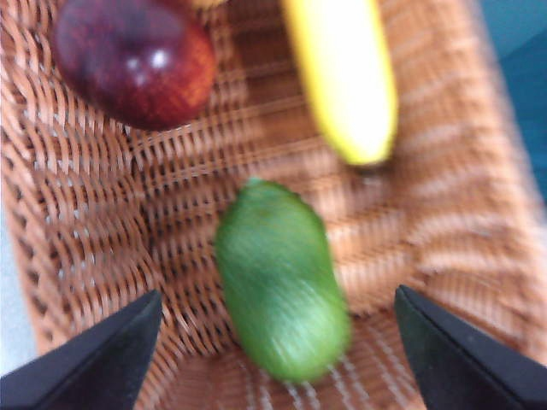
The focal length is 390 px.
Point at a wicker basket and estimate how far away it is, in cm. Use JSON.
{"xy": [85, 239], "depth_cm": 16.4}
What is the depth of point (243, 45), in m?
0.205
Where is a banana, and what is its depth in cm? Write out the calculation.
Location: (342, 73)
Endpoints: (304, 88), (391, 67)
Size in the image = √((391 − 304)² + (88 − 67)²) = 89 px
Actual size ≈ 4.0 cm
Distance = focal length × actual size / size in the image = 390 × 4.0 / 89 = 17.5 cm
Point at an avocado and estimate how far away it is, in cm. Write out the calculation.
Location: (280, 281)
Endpoints: (250, 179), (308, 381)
Size in the image = √((308 − 250)² + (381 − 179)²) = 210 px
Actual size ≈ 8.6 cm
Distance = focal length × actual size / size in the image = 390 × 8.6 / 210 = 16.0 cm
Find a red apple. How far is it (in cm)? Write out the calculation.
Location: (132, 61)
Endpoints: (55, 65), (215, 65)
Size in the image = 215 − 55 = 160 px
Actual size ≈ 6.3 cm
Distance = focal length × actual size / size in the image = 390 × 6.3 / 160 = 15.4 cm
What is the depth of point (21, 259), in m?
0.146
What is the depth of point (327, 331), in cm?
14.9
